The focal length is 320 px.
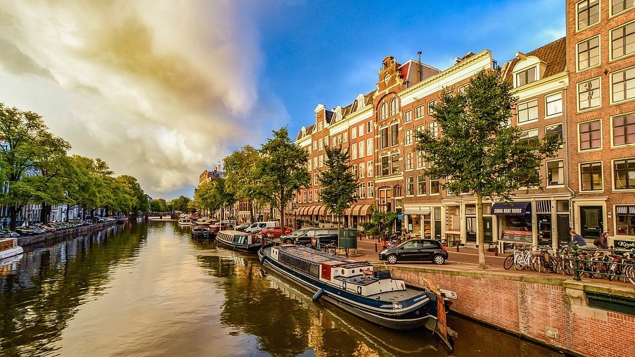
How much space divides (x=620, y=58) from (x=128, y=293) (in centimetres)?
4021

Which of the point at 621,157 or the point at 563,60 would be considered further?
the point at 563,60

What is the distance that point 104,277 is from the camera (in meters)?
28.1

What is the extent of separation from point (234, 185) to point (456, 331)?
5807 centimetres

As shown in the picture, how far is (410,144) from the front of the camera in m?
41.2

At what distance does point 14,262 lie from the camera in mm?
34094

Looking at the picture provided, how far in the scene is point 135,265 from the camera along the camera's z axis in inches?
1334

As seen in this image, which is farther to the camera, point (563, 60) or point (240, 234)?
point (240, 234)

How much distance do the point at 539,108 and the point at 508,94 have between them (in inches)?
490

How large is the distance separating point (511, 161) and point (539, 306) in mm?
8992

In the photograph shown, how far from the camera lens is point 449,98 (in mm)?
20531

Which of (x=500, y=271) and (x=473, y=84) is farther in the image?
(x=473, y=84)

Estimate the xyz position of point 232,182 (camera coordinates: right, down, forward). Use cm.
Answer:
(-1828, 86, 6831)

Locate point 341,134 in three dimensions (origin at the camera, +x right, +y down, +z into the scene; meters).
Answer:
(4.45, -8.16, 59.12)

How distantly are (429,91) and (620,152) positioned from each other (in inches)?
804

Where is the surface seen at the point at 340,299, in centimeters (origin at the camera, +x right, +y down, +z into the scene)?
(135, 725, 1895)

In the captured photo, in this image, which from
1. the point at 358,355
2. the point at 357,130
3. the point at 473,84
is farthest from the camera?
the point at 357,130

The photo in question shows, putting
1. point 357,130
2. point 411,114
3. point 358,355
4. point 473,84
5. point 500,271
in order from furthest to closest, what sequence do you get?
point 357,130 → point 411,114 → point 473,84 → point 500,271 → point 358,355

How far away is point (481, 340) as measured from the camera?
1447cm

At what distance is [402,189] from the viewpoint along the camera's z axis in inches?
1695

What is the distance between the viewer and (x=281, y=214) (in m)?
46.7

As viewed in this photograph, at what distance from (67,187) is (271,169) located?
40.6m

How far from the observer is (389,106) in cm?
4634
